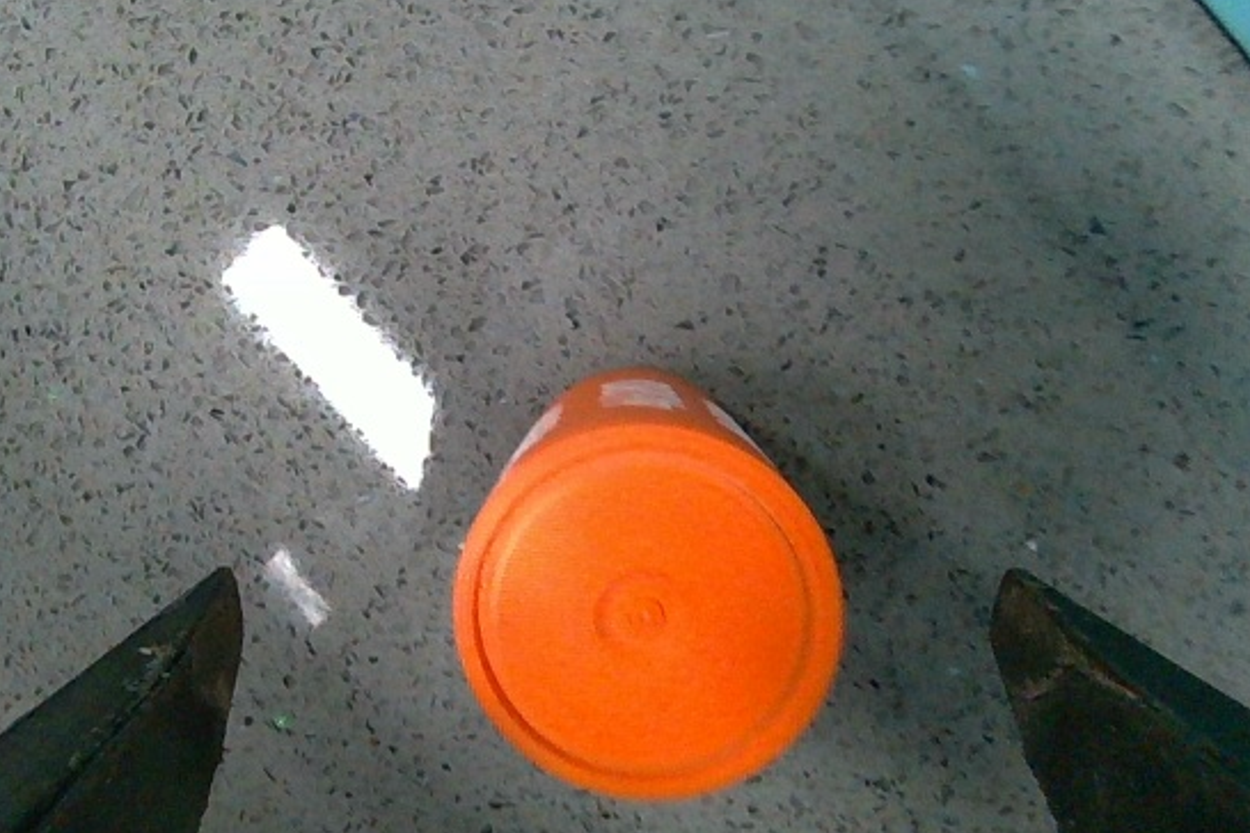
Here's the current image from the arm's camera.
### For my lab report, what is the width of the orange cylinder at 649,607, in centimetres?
My estimate is 4.5 cm.

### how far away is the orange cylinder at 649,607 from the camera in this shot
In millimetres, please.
Depth: 105 mm.

